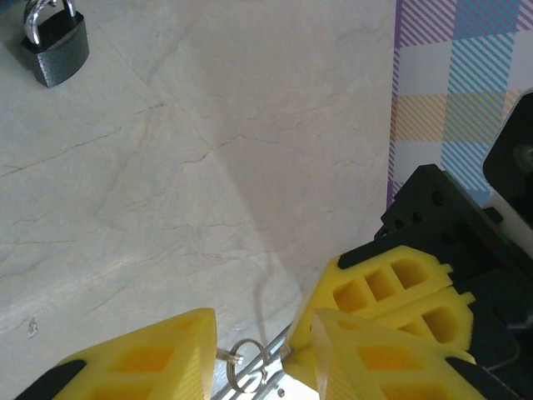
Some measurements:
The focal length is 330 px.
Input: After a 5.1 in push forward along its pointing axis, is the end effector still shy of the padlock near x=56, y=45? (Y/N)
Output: N
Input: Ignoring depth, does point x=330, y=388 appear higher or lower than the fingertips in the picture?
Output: lower
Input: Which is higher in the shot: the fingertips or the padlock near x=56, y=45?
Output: the padlock near x=56, y=45
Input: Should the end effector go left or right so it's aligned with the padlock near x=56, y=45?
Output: left
